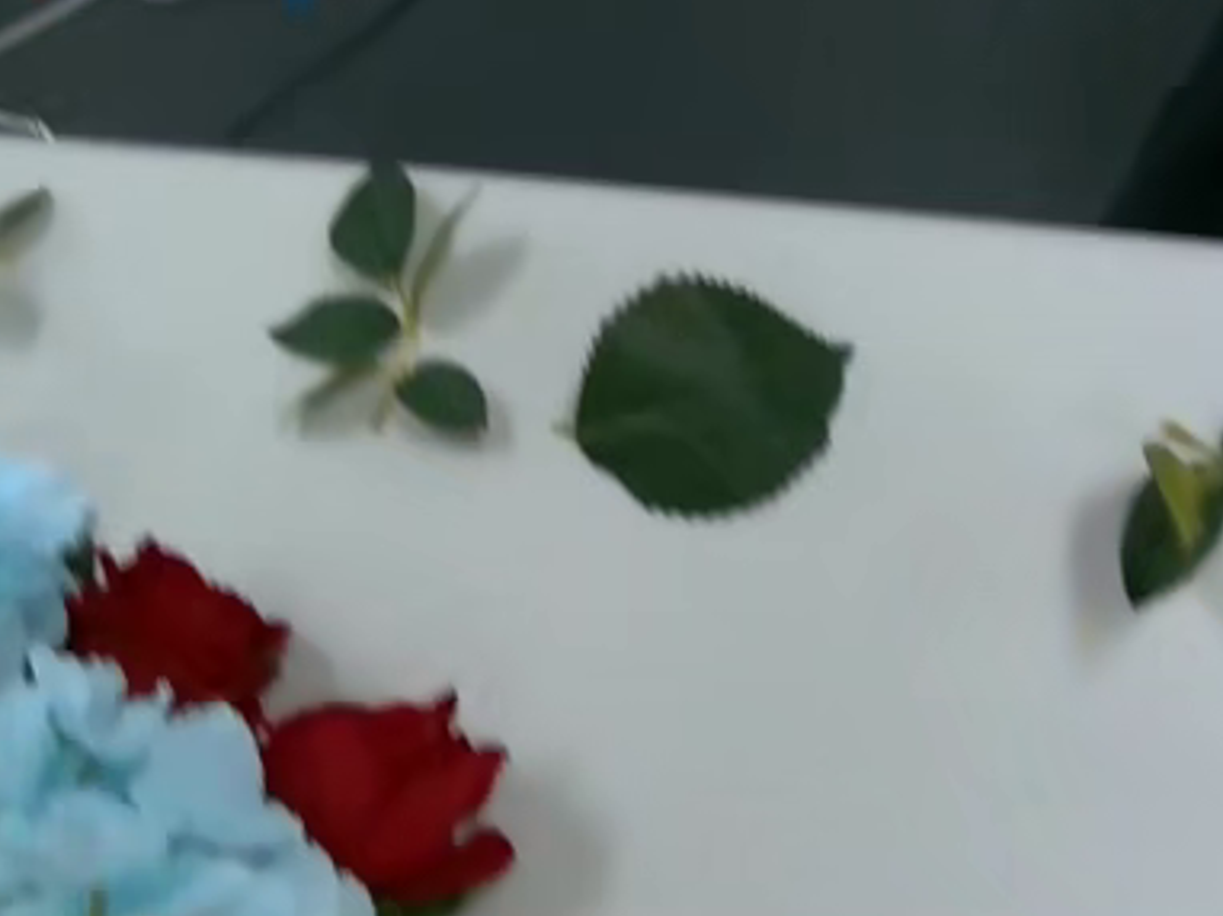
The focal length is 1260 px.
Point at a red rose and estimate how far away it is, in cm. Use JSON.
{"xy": [404, 805], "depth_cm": 37.0}
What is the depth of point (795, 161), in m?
1.503
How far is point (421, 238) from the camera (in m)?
0.537
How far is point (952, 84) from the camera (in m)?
1.512
